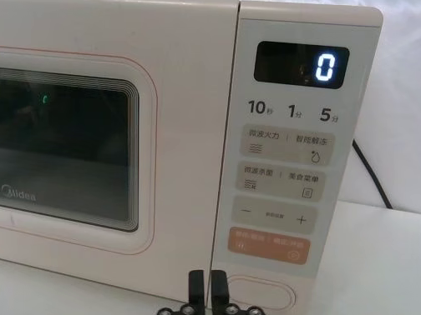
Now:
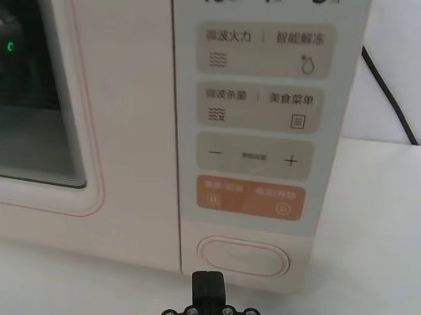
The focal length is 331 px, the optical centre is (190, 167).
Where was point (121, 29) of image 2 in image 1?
[189, 122]
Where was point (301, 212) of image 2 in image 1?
[307, 258]
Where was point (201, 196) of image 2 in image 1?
[232, 242]
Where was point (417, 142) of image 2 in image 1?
[391, 206]
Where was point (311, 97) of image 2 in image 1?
[317, 178]
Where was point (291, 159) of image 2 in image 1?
[302, 218]
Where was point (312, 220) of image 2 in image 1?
[314, 265]
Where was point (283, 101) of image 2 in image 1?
[298, 178]
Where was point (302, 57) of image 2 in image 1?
[312, 151]
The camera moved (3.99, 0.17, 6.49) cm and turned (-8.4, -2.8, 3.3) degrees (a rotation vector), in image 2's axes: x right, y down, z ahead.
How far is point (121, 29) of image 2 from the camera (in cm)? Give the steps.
Match in image 1: (189, 122)
Lens distortion: small
Corrected for the turn = (189, 122) rotated by (8.4, 2.8, -3.3) degrees = (201, 71)
Disparity in x = 201 - 121 = 80 px
Pixels from centre = 201 - 190 = 11 px
Depth = (focal length * move right - pixels from centre * move ahead) / disparity = (331 * 3.99 - 11 * 6.49) / 80 = (1320.69 - 71.39) / 80 = 1249.3 / 80 = 15.6 cm
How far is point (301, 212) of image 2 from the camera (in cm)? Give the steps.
Match in image 1: (307, 258)
Lens distortion: small
Corrected for the turn = (307, 258) rotated by (8.4, 2.8, -3.3) degrees = (326, 201)
Disparity in x = 326 - 301 = 25 px
Pixels from centre = 326 - 190 = 136 px
Depth = (focal length * move right - pixels from centre * move ahead) / disparity = (331 * 3.99 - 136 * 6.49) / 25 = (1320.69 - 882.64) / 25 = 438.05 / 25 = 17.5 cm
